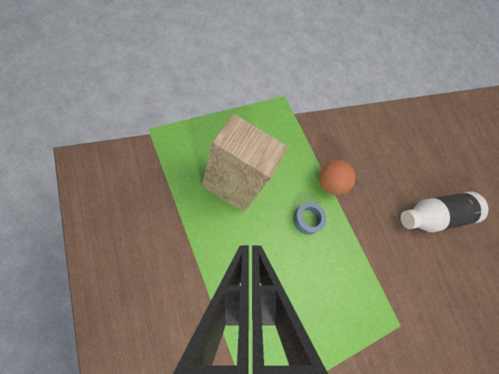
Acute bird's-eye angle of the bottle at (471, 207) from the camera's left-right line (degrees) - 13 degrees
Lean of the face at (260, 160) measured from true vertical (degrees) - 90 degrees
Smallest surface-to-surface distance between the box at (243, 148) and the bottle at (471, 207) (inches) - 9.5 in
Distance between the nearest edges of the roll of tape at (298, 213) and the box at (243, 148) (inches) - 2.7 in
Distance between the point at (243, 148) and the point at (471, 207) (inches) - 16.1 in
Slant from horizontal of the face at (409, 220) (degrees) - 89 degrees
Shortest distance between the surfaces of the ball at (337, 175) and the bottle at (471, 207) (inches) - 3.9 in
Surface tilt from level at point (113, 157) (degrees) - 0 degrees
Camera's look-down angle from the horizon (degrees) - 66 degrees
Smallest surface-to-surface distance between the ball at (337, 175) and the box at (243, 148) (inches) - 3.8 in
